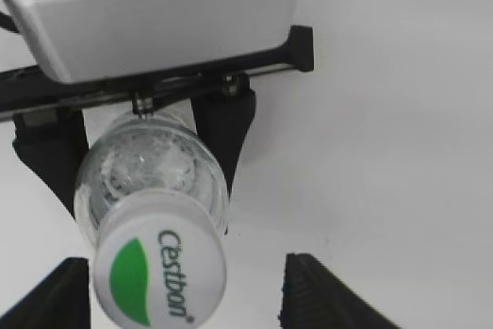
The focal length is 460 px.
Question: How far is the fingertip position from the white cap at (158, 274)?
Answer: 1.8 centimetres

